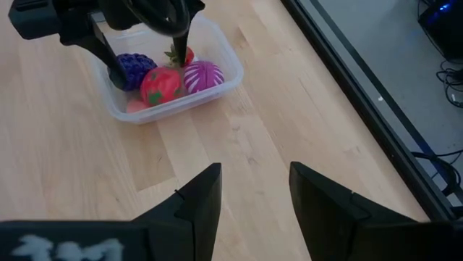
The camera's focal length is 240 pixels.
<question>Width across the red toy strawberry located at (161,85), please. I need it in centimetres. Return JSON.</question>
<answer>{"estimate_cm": 4.9}</answer>
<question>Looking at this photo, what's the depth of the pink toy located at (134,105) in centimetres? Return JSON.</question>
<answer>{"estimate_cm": 29.0}</answer>
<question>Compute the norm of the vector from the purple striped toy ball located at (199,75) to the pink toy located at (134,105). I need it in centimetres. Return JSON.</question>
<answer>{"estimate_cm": 9.0}</answer>
